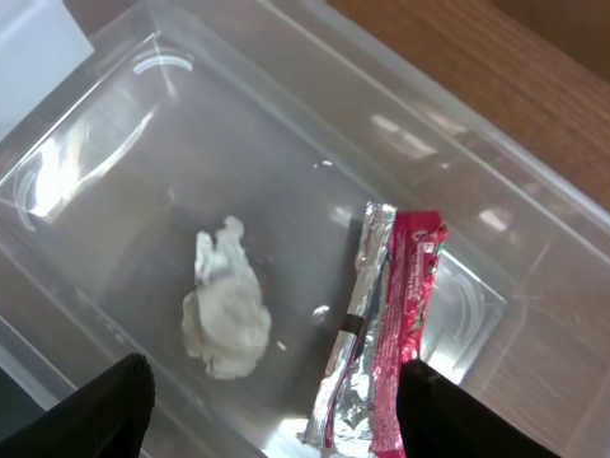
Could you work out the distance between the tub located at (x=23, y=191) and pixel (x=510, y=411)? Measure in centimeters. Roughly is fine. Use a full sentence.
The distance of the tub located at (x=23, y=191) from pixel (x=510, y=411) is about 33cm.
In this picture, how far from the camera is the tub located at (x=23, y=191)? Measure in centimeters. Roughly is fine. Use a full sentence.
Measured from the camera, the tub located at (x=23, y=191) is 25cm away.
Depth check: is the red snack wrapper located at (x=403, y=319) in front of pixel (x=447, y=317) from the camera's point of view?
Yes.
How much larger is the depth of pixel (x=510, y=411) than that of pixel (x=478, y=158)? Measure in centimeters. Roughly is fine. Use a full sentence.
Measured from the camera, pixel (x=510, y=411) sits behind pixel (x=478, y=158) by 7cm.
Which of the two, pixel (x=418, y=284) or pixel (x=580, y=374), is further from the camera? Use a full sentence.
For pixel (x=418, y=284) versus pixel (x=580, y=374), the deeper object is pixel (x=580, y=374).
